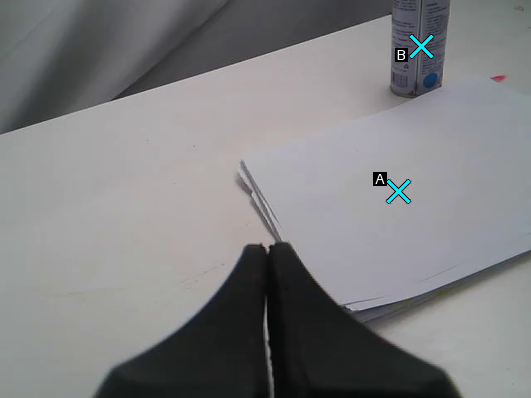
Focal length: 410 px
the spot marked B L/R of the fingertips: right
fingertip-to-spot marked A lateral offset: 11.8cm right
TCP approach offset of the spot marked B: 38.6cm
